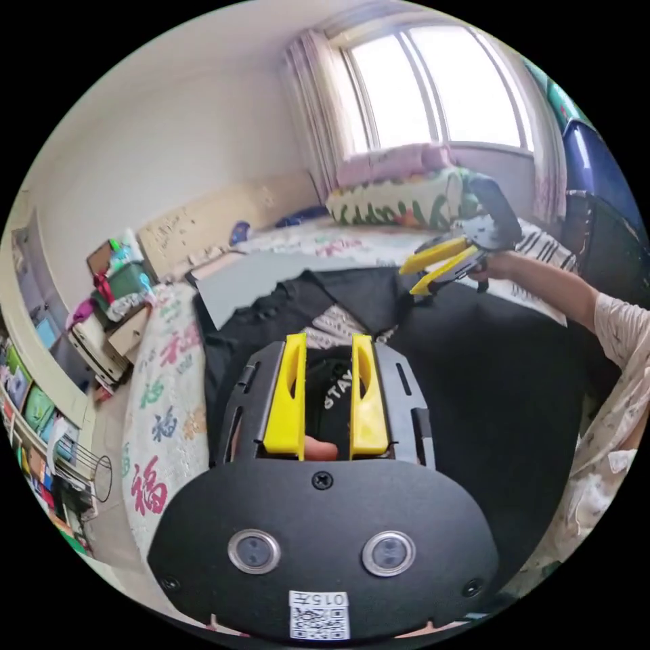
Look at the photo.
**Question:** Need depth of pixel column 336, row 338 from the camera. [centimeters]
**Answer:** That's 38.3 centimeters.

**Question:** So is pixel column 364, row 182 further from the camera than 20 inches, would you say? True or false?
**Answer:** True.

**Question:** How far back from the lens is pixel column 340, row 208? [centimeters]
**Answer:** About 134.8 centimeters from the camera.

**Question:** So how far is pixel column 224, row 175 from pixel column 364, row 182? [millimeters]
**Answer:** I'd say 1724 millimeters.

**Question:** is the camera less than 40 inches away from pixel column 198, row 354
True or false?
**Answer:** True.

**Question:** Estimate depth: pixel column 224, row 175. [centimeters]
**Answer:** Close to 159.3 centimeters.

